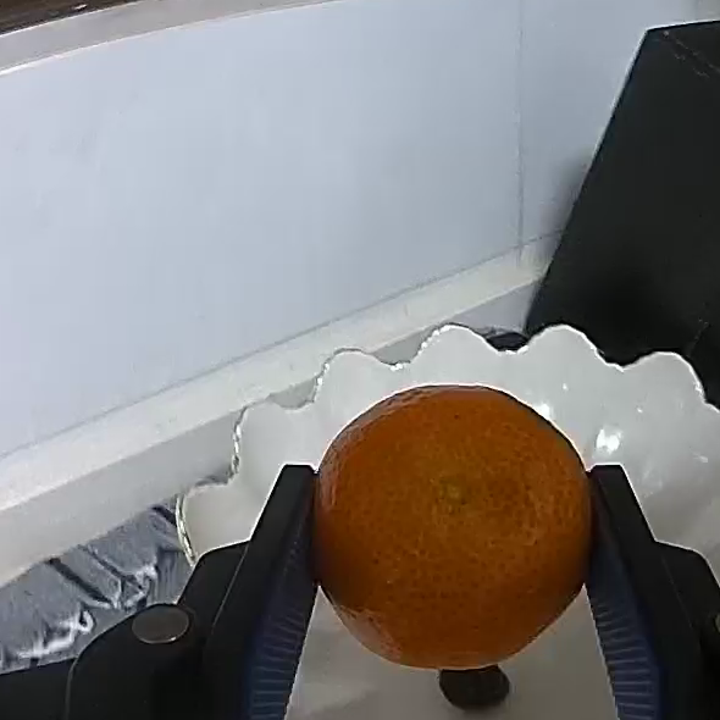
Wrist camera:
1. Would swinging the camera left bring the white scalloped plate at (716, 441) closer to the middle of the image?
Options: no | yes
no
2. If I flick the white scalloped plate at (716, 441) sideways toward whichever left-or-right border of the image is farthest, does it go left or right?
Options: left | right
left
